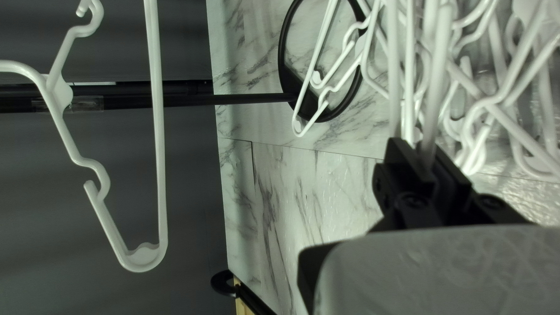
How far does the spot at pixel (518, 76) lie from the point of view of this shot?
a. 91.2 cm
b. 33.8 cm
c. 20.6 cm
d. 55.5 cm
c
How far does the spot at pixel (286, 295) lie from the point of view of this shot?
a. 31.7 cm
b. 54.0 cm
b
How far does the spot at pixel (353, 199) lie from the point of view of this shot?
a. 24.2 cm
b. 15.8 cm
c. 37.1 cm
c
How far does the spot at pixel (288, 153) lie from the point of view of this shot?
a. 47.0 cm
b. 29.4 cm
a
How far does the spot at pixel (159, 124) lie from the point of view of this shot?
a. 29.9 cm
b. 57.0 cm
a
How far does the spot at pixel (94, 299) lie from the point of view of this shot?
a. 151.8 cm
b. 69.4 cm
b
